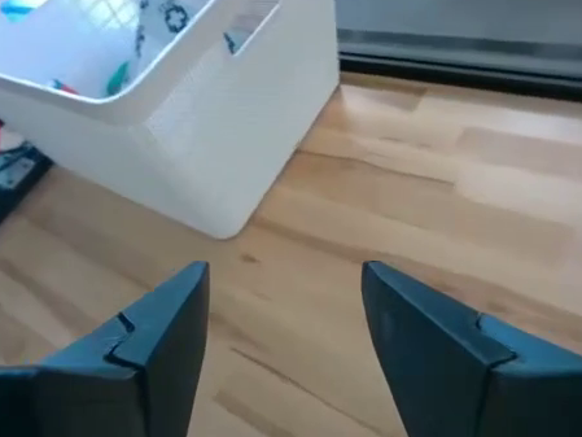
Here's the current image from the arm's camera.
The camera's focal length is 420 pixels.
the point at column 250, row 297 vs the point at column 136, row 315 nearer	the point at column 136, row 315
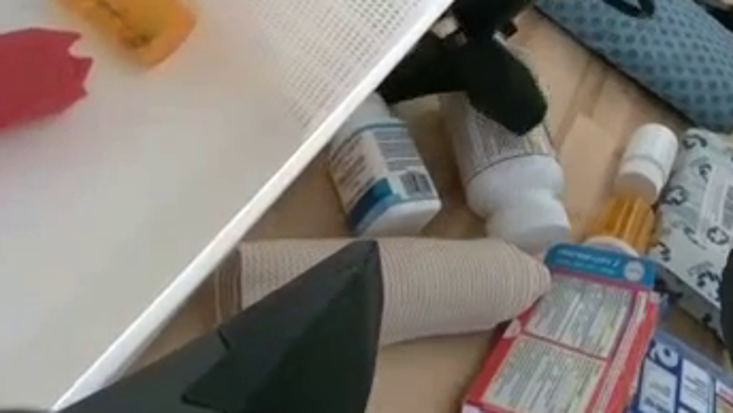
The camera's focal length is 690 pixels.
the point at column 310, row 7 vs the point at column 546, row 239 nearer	the point at column 310, row 7
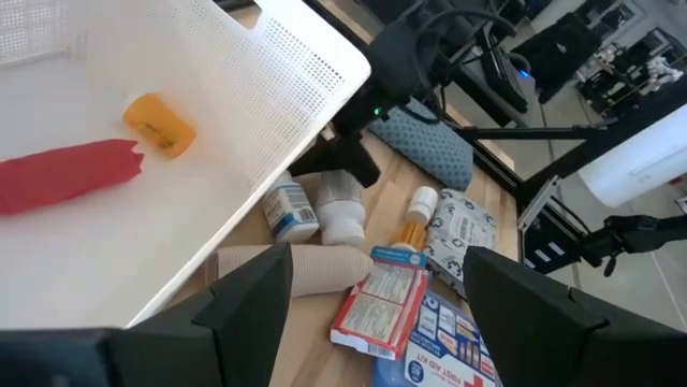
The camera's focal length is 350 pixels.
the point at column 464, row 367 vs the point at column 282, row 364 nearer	the point at column 282, row 364
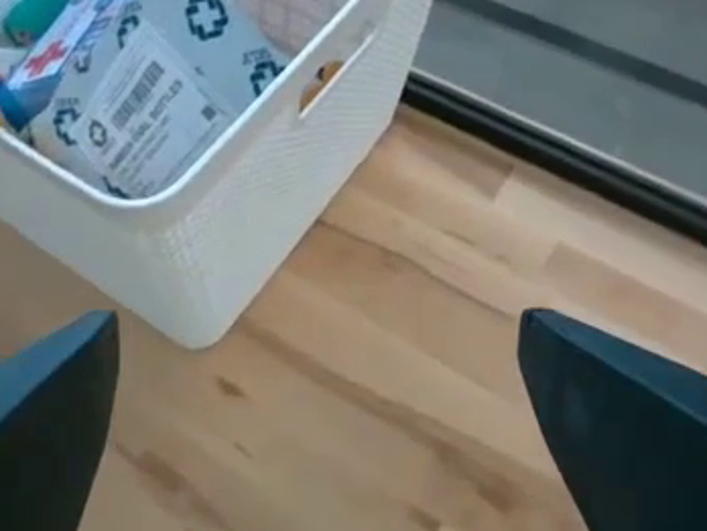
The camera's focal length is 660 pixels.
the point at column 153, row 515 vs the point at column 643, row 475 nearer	the point at column 643, row 475
